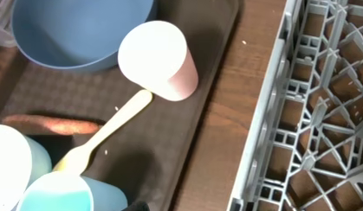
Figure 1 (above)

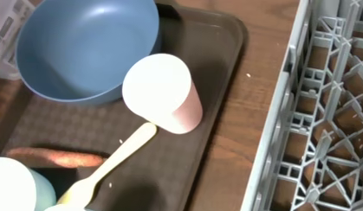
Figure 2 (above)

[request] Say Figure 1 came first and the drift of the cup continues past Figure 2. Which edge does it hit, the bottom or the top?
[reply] The bottom
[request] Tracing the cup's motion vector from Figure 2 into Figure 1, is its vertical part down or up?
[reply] Up
